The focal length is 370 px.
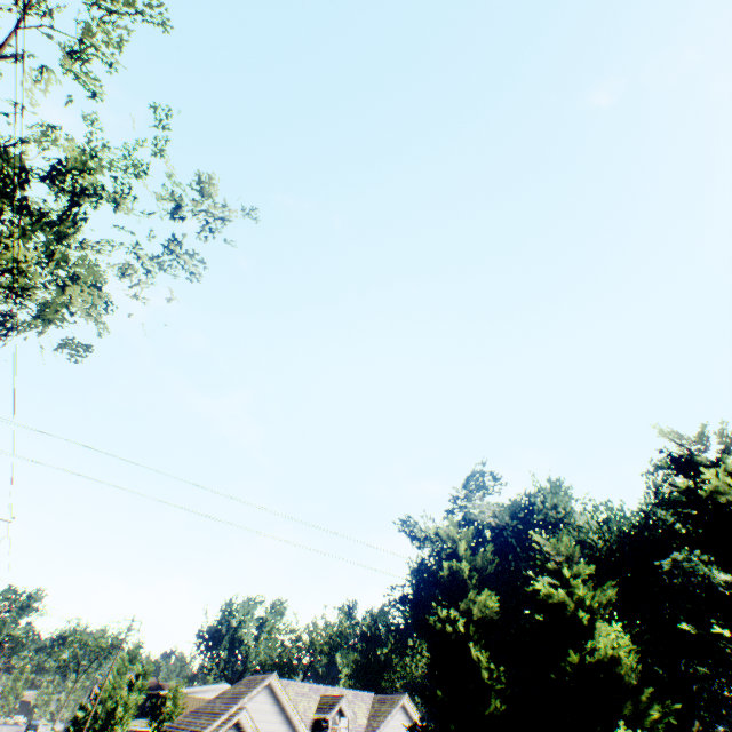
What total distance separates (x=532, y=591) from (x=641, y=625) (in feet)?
20.2

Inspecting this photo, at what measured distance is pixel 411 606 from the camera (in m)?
16.9

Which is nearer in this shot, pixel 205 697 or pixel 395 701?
pixel 395 701

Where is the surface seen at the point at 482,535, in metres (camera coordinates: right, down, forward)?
(5.57, 8.15, 17.56)

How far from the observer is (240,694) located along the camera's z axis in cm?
3117

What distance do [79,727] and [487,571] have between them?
87.6m

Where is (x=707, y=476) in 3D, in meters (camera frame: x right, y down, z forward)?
(7.20, 2.33, 7.72)

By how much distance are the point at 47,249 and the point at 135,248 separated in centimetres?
680

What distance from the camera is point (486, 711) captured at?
9.92 meters

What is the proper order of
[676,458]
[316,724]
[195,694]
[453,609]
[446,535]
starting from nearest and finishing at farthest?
[676,458]
[453,609]
[446,535]
[316,724]
[195,694]

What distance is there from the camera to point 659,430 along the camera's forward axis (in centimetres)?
990

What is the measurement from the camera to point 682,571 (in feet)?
37.0

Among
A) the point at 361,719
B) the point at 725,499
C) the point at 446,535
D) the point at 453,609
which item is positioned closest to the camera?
the point at 725,499

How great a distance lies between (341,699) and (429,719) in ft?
88.7

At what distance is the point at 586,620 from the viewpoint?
31.0 ft

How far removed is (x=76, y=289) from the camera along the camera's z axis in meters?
11.1

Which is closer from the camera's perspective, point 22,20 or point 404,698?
point 22,20

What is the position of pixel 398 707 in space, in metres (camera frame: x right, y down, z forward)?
(3.27, 34.28, 36.75)

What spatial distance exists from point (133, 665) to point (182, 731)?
5510 centimetres

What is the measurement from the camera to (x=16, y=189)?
11.6 m

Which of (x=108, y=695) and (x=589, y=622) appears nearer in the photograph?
(x=589, y=622)

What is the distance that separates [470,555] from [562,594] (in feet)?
15.3

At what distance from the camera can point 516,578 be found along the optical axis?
15.3 metres
